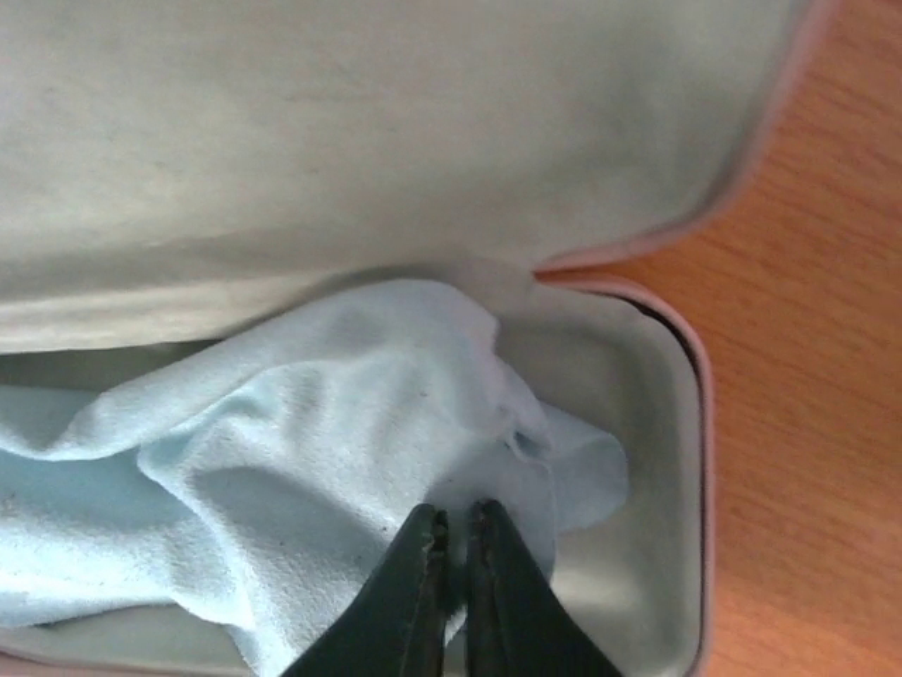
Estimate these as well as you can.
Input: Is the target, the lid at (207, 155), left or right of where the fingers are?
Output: Left
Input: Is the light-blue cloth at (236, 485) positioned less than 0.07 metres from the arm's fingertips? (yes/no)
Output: Yes
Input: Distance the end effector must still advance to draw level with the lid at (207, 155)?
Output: 1.3 centimetres
